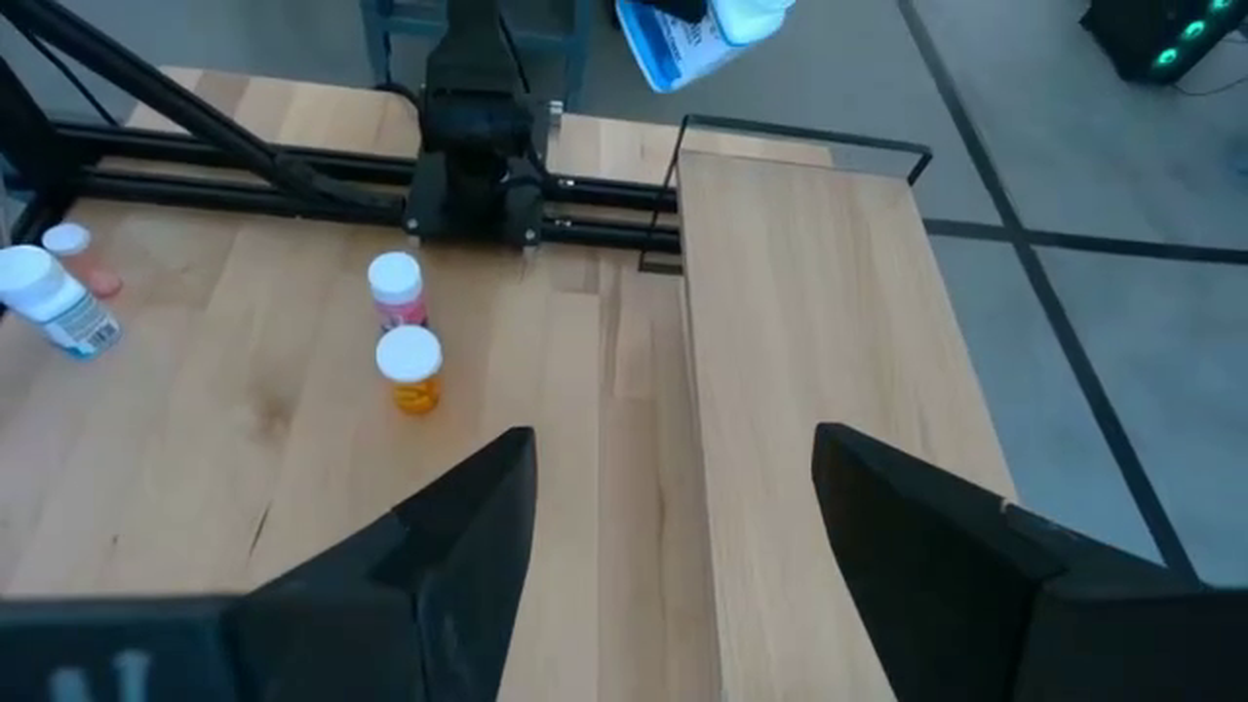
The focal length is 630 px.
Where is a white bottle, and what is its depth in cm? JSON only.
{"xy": [45, 295], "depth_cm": 42.7}
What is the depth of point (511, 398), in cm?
52.1
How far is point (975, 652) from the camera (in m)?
0.07
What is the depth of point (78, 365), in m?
0.48
